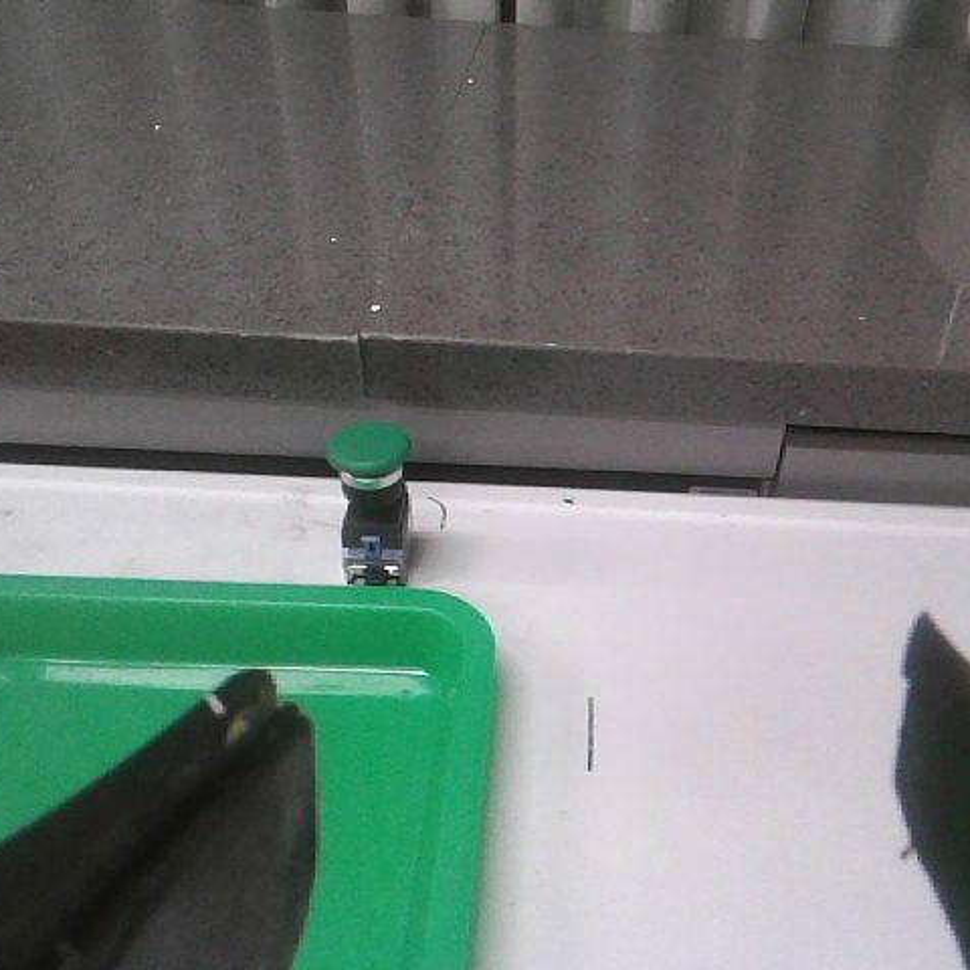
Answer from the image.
1. With respect to the green tray at (61,671), is the green button on the right or the left as seen in the photo?
right
2. For reaching the green button, does the green tray at (61,671) go up or down in the picture?
up
